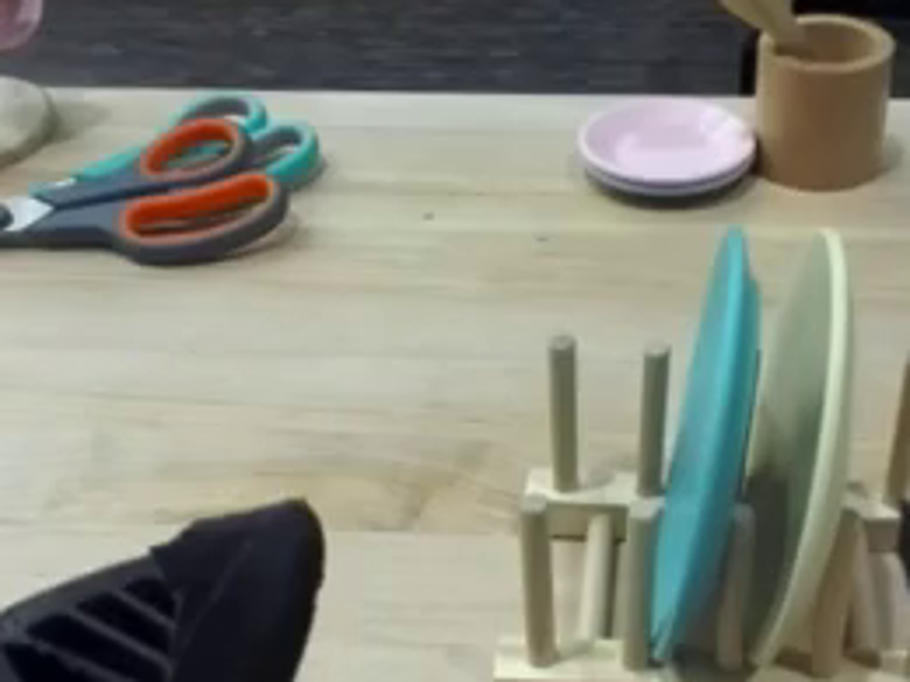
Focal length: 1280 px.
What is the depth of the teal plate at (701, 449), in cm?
30.8
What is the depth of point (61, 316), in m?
0.499
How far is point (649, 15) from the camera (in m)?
2.894
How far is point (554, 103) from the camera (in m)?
0.635
